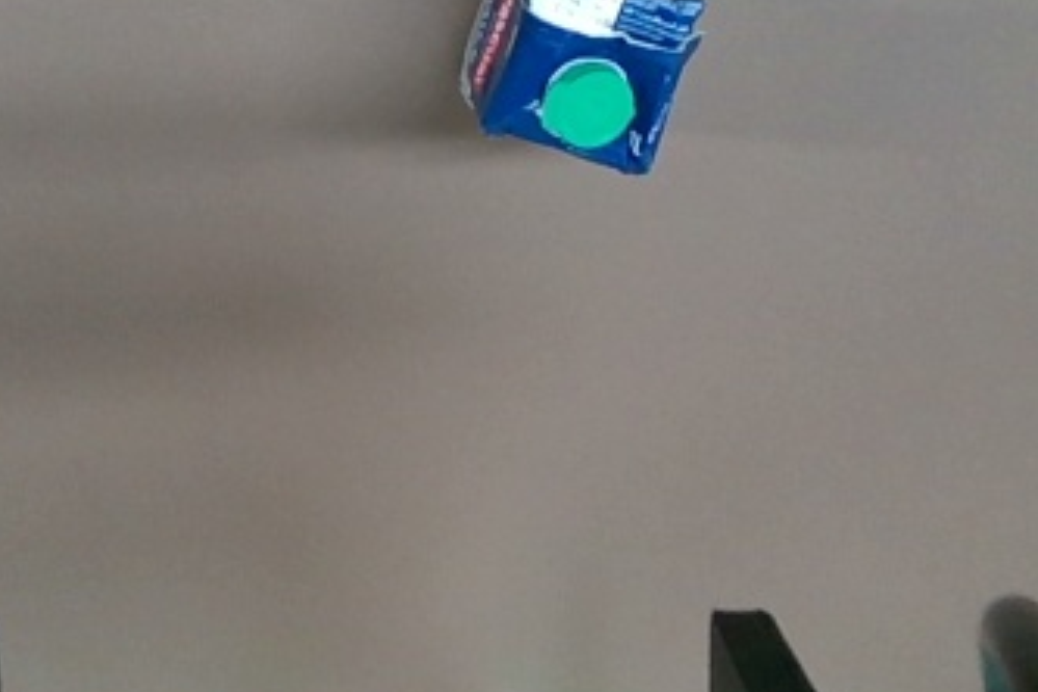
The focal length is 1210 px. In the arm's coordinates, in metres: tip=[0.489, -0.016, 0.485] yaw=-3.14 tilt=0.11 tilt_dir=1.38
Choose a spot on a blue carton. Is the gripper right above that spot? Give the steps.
Blue carton: pixel (575, 57)
Where the gripper would land: (424, 101)
Offset right in the image ≈ 0.058 m
Offset up in the image ≈ 0.046 m
Image right, in the arm's axes = (cos(yaw), sin(yaw)) = (cos(-3.14), sin(-3.14)) = (-1.000, -0.002)
Image up, in the arm's axes = (-sin(yaw), cos(yaw)) = (0.002, -1.000)
Move = offset right × image right + offset up × image up = 0.058 × (-1.000, -0.002) + 0.046 × (0.002, -1.000) = (-0.058, -0.046) m
Goal = tip + move = (0.489, -0.016) + (-0.058, -0.046) = (0.431, -0.062) m
Length of the move = √((-0.058)² + (-0.046)²) = 0.074 m
Lined up (within 0.02 m)? 0.074 ≥ 0.02, so no
